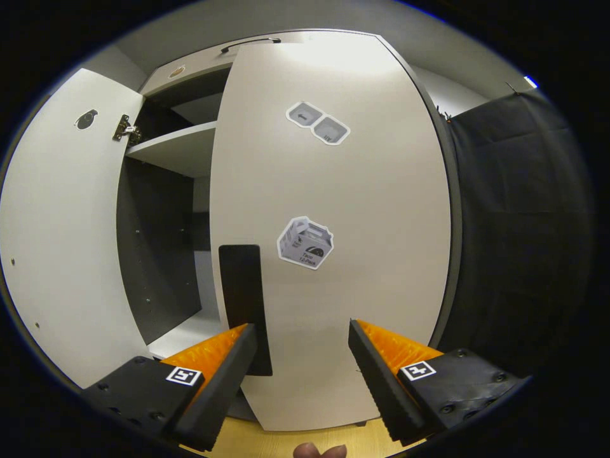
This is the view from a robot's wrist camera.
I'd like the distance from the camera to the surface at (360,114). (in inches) Roughly 7.0 in
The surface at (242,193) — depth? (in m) Roughly 0.166 m
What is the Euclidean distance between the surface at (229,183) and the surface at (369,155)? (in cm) Roughly 13.3 cm
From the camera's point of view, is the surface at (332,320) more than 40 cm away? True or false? False
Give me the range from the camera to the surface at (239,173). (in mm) Roughly 166 mm
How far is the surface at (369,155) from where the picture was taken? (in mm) Roughly 178 mm
